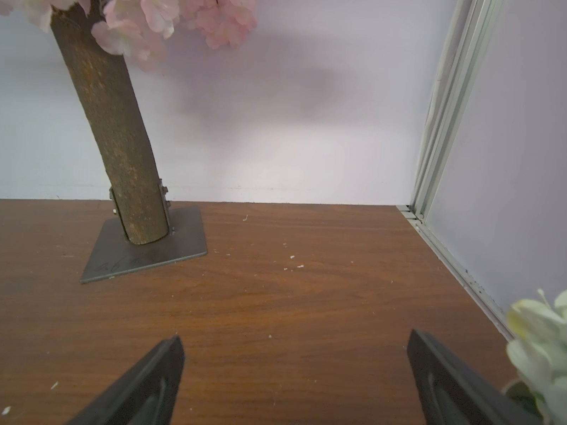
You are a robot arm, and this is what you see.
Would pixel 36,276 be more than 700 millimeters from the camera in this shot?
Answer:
nope
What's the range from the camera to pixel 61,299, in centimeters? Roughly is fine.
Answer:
27
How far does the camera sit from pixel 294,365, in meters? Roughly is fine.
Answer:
0.22
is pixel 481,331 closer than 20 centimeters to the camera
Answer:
nope
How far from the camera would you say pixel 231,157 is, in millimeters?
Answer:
461
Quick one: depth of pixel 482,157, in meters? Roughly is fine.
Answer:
0.38
